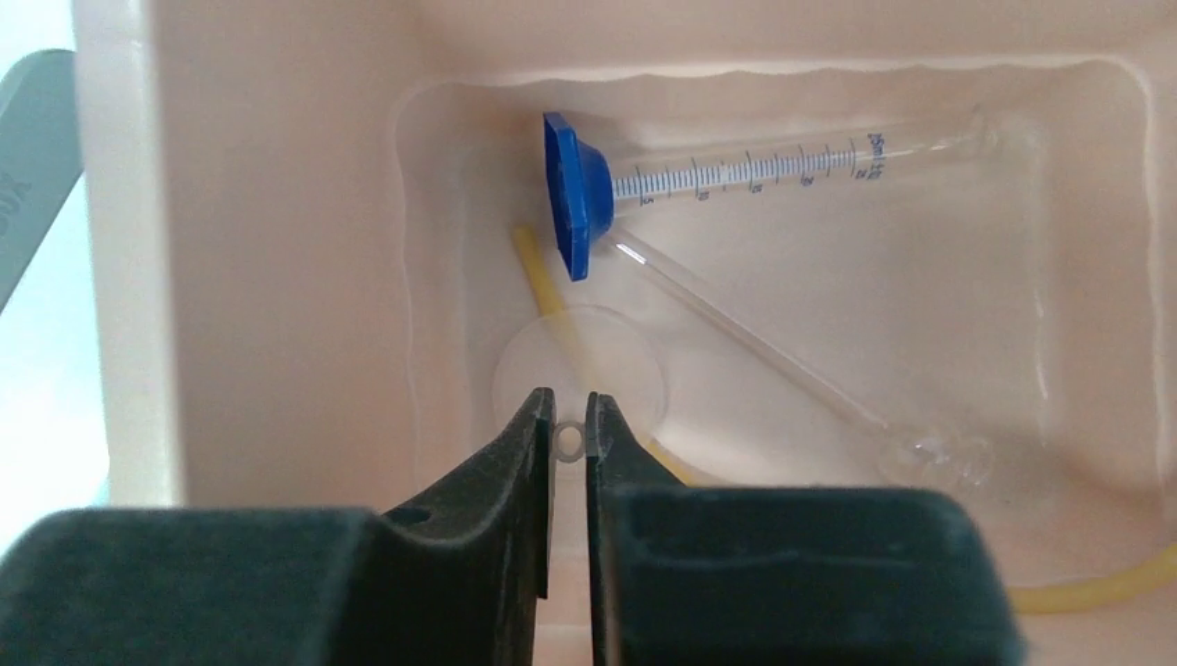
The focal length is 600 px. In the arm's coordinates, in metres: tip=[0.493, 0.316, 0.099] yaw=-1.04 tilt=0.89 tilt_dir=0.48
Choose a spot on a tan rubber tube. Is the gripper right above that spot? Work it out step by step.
Tan rubber tube: at (1080, 595)
Spot straight below the gripper: (572, 381)
Error right in the image ≈ 0.160 m
Error up in the image ≈ -0.065 m
Image right, in the arm's axes = (cos(yaw), sin(yaw)) = (cos(-1.04), sin(-1.04)) = (0.506, -0.862)
Image up, in the arm's axes = (-sin(yaw), cos(yaw)) = (0.862, 0.506)
Move = error right × image right + error up × image up = 0.160 × (0.506, -0.862) + (-0.065) × (0.862, 0.506) = (0.025, -0.171) m
New position = tip + move = (0.493, 0.316) + (0.025, -0.171) = (0.518, 0.145) m
Distance to move = √(0.025² + (-0.171)²) = 0.173 m
Lined up (within 0.02 m)? 0.173 ≥ 0.02, so no
